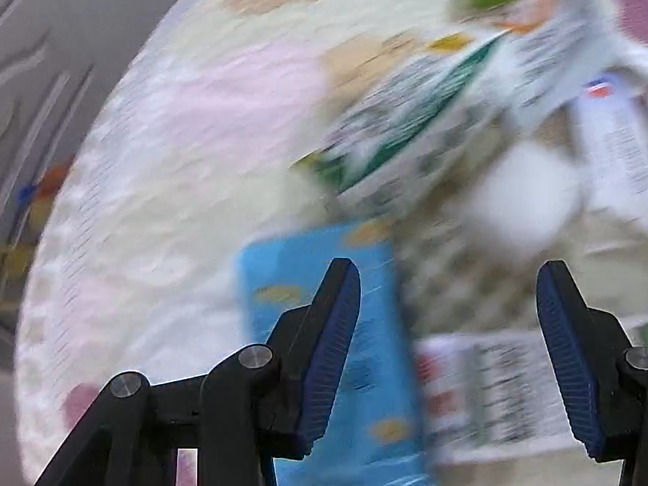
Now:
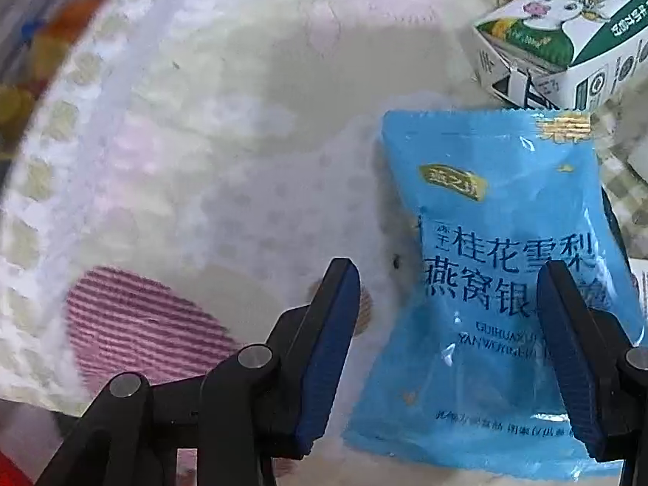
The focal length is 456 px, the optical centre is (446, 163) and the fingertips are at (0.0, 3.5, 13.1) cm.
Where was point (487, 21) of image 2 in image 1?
[302, 157]
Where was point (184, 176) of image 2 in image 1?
[125, 316]
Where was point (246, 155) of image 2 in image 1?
[161, 296]
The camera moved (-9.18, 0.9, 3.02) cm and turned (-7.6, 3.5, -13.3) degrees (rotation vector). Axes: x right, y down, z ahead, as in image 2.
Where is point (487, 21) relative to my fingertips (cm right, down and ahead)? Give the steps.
Same point in image 1: (302, 157)
Lens distortion: small
Corrected for the turn = (302, 157) rotated by (7.6, -3.5, 13.3) degrees = (281, 58)
Parallax in x = 281 - 487 = -206 px
Pixels from centre = 281 - 446 = -165 px
Depth = (focal length * move right - pixels from centre * move ahead) / parallax = (456 * (-9.18) - (-165) * 3.02) / (-206) = (-4186.08 - (-498.3)) / (-206) = -3687.78 / (-206) = 17.9 cm
Right of the camera: about 1.7 cm
Down from the camera: about -5.8 cm
From the fingertips = (right, down, depth) - fingertips = (1.7, -5.8, 17.9) - (0.0, 3.5, 13.1) = (1.7, -9.3, 4.8) cm
If I closed now, would that point be between the fingertips? no
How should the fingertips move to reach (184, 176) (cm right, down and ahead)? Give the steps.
Same point in image 1: (125, 316)
Lens distortion: too large to triangulate
Depth: about 14.5 cm
Right of the camera: about -9.5 cm
Down from the camera: about 0.5 cm
From the fingertips = (right, down, depth) - fingertips = (-9.5, 0.5, 14.5) - (0.0, 3.5, 13.1) = (-9.5, -3.0, 1.4) cm
If I closed now, would that point be between the fingertips? no
